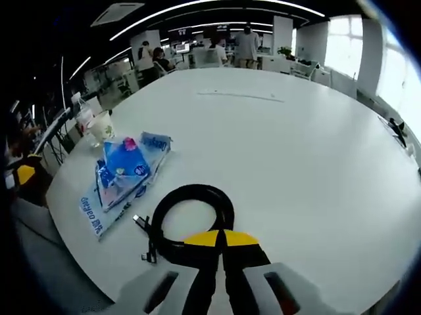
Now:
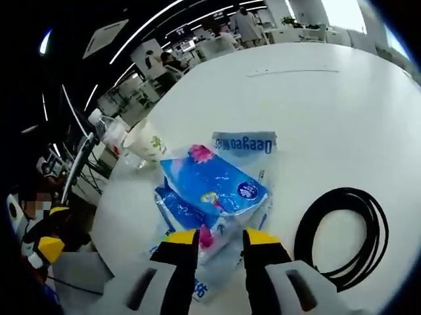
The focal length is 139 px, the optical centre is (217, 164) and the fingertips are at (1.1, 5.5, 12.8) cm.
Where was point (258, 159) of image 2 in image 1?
[156, 153]
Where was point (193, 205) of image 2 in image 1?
[111, 173]
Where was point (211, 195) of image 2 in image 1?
[122, 169]
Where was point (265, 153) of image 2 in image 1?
[161, 150]
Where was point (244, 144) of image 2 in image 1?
[153, 142]
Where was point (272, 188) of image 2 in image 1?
[154, 172]
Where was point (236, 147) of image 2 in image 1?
[148, 144]
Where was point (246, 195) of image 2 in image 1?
[137, 173]
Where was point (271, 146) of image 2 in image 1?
[165, 146]
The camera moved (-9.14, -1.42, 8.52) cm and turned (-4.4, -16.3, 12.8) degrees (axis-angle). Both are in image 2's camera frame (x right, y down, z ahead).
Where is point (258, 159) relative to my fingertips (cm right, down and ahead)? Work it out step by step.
Match in image 1: (156, 153)
Lens distortion: too large to triangulate
Depth by eye ≈ 16.0 cm
Right of the camera = (x - centre x) · depth / focal length = (258 - 217) · 16.0 / 139 = 4.7 cm
Down from the camera = (y - centre y) · depth / focal length = (159 - 164) · 16.0 / 139 = -0.6 cm
From the fingertips = (right, down, depth) - fingertips = (4.7, -0.6, 16.0) - (1.1, 5.5, 12.8) = (3.6, -6.1, 3.2) cm
Between the fingers? no
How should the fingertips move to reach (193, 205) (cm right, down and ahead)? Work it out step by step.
Match in image 1: (111, 173)
Lens distortion: too large to triangulate
Depth by eye ≈ 15.0 cm
Right of the camera ≈ -2.7 cm
Down from the camera ≈ 4.6 cm
From the fingertips = (right, down, depth) - fingertips = (-2.7, 4.6, 15.0) - (1.1, 5.5, 12.8) = (-3.8, -0.9, 2.2) cm
Between the fingers? no
